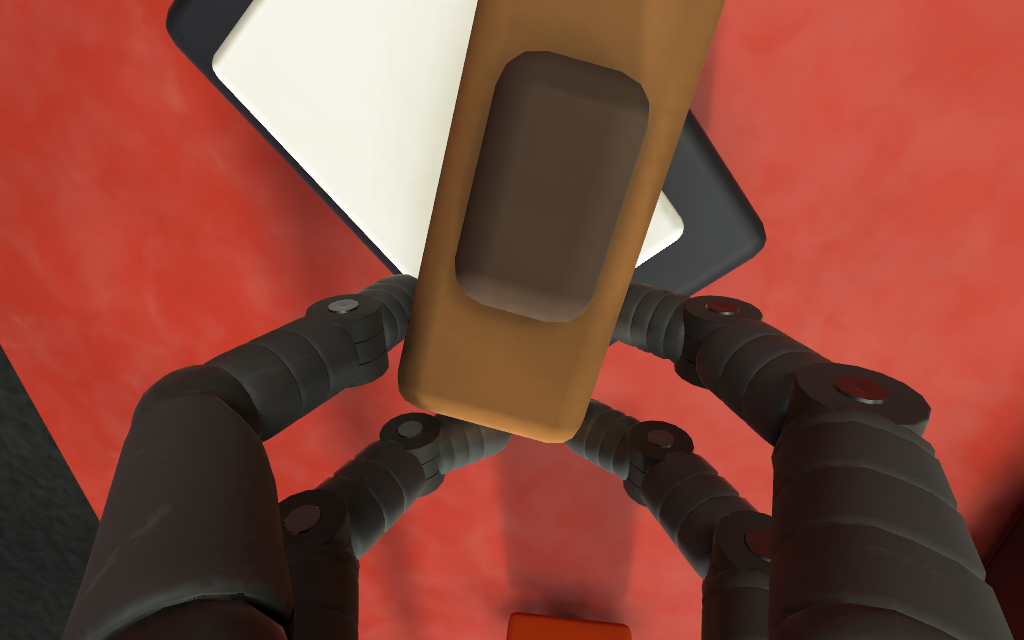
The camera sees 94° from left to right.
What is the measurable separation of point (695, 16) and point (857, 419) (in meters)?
0.079

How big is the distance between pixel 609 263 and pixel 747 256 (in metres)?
0.115

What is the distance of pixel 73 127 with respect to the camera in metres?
0.325

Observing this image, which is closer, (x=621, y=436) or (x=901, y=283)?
(x=621, y=436)

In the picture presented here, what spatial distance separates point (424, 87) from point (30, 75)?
347mm

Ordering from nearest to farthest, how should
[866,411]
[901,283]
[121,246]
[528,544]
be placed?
[866,411] < [901,283] < [121,246] < [528,544]

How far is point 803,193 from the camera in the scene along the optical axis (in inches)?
11.39

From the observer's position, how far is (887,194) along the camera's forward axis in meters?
0.284

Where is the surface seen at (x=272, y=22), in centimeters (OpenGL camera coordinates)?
(-7.1, 8.9, -14.2)

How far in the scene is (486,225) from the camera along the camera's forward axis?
0.294 ft

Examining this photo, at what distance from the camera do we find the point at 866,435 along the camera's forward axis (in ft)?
0.204

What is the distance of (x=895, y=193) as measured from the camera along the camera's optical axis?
283 millimetres

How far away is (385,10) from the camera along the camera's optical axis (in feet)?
0.449

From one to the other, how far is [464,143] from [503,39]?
21mm

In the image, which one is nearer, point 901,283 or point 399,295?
point 399,295

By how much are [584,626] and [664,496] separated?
43.5 cm

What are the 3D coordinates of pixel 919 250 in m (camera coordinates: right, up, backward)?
(0.254, 0.043, -0.296)

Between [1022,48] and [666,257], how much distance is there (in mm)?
237

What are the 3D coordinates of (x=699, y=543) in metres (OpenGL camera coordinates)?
(0.038, -0.046, -0.097)

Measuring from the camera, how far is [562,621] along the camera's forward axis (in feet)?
1.519

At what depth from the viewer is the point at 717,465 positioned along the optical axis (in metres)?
0.389

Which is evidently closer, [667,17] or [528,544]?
[667,17]

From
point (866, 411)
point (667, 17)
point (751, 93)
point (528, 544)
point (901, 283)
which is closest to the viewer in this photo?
point (866, 411)
